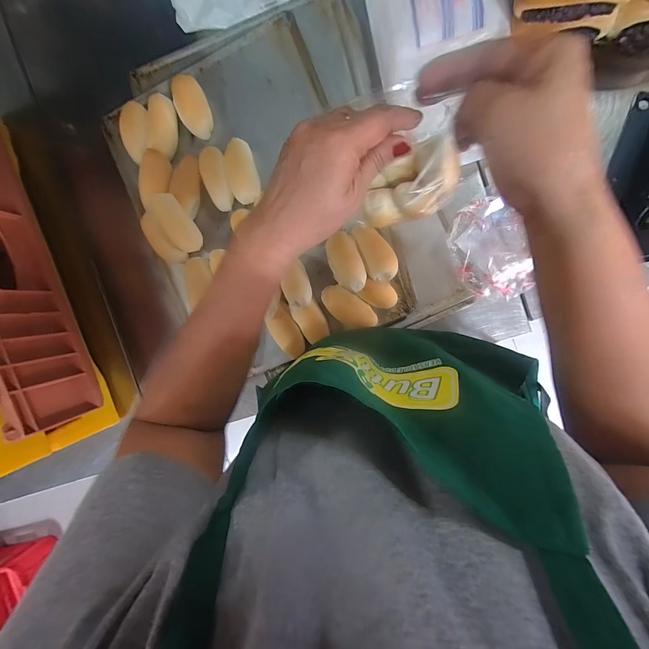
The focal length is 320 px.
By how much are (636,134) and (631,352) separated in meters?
0.390

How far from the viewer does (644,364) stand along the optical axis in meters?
0.194

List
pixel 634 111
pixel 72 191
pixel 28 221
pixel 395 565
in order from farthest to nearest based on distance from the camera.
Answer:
pixel 72 191 > pixel 28 221 > pixel 634 111 > pixel 395 565

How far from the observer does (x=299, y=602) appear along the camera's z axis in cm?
13.6

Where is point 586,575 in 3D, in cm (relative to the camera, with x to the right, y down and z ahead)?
(10.4, 9.9, 12.5)

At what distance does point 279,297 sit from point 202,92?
0.307 meters

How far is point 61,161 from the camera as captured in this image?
1.793ft

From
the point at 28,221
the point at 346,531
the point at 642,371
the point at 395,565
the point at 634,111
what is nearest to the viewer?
the point at 395,565

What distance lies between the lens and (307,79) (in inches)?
17.19

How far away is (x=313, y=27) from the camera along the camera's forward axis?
0.430 meters

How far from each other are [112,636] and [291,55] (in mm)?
587

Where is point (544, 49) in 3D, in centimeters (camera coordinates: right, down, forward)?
(12.0, -14.9, 17.2)

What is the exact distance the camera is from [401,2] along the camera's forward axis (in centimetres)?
38.1

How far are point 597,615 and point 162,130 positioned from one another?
0.607m

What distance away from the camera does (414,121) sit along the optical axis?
23.6 cm

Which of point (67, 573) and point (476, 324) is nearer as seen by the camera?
point (67, 573)

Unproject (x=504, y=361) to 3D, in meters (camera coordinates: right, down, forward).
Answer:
(0.168, 0.034, 0.296)

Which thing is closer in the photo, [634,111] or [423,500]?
[423,500]

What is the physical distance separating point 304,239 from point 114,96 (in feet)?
2.056

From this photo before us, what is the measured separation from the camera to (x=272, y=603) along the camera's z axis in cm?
13.4

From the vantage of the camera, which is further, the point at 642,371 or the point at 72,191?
the point at 72,191

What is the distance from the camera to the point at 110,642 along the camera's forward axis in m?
0.132

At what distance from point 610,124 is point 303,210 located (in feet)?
1.497
